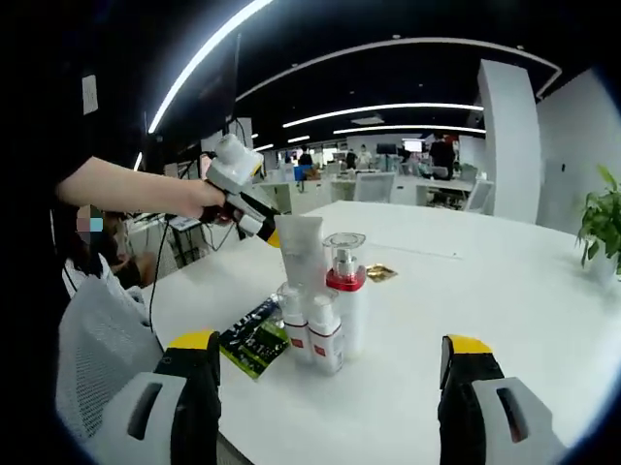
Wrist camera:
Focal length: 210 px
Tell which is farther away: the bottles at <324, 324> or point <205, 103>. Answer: point <205, 103>
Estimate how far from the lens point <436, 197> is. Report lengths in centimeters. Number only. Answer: 314.6
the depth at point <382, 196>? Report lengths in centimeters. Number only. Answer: 198.5
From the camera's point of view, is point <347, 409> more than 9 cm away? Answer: yes
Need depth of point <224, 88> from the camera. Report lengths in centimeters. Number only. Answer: 47.8
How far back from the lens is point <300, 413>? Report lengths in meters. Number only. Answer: 0.170
